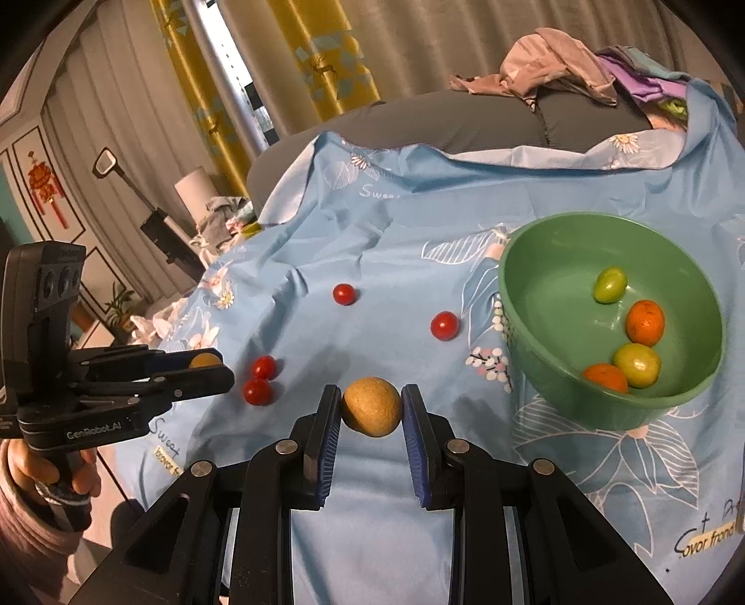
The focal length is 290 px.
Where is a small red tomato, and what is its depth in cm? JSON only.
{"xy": [257, 391], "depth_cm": 27.4}
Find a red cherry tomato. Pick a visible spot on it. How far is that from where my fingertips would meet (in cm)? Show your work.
Where the fingertips would meet: at (373, 397), depth ≈ 12.9 cm
Red cherry tomato: at (446, 324), depth ≈ 25.7 cm
Ahead = object depth - fingertip depth = 25.7 - 12.9 = 12.8 cm
Right of the fingertips ≈ 6.8 cm
Down from the fingertips ≈ -3.1 cm
Distance = √(ahead² + right² + down²) = √(12.8² + 6.8² + (-3.1)²) = 14.8 cm
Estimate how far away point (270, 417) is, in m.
0.268
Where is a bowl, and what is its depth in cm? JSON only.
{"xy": [557, 330], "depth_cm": 22.2}
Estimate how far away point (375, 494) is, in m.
0.157
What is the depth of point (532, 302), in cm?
24.1
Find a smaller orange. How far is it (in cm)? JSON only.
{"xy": [606, 374], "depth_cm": 14.4}
